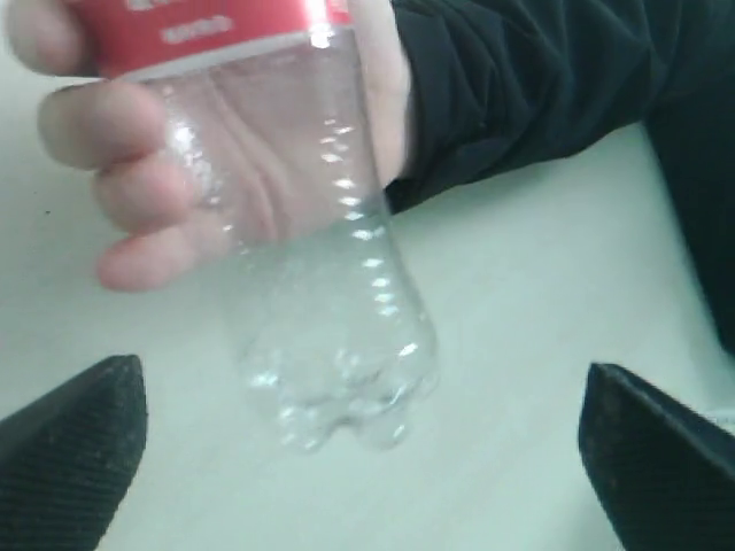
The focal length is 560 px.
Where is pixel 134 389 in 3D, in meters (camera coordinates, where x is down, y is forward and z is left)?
(0.026, 0.106, 0.043)

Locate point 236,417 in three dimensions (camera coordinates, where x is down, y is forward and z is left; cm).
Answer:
(7.2, 24.4, 5.6)

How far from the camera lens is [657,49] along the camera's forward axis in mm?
323

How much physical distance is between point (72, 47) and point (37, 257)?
10.3 centimetres

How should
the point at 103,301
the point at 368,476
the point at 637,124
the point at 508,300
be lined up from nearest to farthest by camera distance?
the point at 103,301, the point at 368,476, the point at 508,300, the point at 637,124

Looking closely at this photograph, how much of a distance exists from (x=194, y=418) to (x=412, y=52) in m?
0.170

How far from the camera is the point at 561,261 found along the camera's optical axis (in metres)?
0.394

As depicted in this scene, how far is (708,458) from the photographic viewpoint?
81 mm

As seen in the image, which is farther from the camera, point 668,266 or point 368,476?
point 668,266

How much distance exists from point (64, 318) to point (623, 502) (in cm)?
19.0

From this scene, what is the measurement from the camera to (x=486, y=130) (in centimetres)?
25.8

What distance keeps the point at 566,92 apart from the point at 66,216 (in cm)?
23.2

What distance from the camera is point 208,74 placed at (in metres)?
0.136

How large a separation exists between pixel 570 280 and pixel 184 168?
0.321 metres

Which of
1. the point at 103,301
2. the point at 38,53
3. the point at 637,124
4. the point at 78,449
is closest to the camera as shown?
the point at 78,449

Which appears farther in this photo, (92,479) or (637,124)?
(637,124)

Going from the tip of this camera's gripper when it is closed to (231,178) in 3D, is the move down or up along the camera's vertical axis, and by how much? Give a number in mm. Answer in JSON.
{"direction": "up", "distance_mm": 51}

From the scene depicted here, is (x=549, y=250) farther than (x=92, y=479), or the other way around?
(x=549, y=250)

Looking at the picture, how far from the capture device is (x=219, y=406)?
241 millimetres

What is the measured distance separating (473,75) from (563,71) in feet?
0.198

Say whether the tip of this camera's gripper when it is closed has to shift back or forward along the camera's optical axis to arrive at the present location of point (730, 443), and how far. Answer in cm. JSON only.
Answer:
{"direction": "back", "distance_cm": 3.3}

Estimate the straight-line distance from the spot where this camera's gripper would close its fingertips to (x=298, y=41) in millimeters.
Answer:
88

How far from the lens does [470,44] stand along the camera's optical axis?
0.237m

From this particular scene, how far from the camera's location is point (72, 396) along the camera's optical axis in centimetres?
9.5

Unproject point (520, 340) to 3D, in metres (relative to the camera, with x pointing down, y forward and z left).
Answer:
(0.057, 0.360, -0.099)

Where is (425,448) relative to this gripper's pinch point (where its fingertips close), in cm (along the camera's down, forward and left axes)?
(7.5, 18.5, -3.1)

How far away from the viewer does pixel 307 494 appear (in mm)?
260
